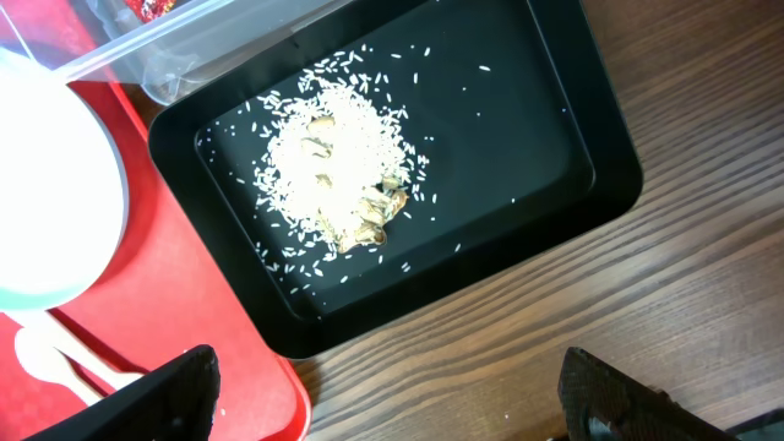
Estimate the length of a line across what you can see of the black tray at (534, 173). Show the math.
Real size: about 27.0 cm
Edge pixels: (203, 238), (599, 57)
Size in the image = sqrt((599 - 203)^2 + (238 - 57)^2) = 435 px
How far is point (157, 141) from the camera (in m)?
0.25
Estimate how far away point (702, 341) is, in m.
0.31
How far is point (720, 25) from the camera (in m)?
0.26
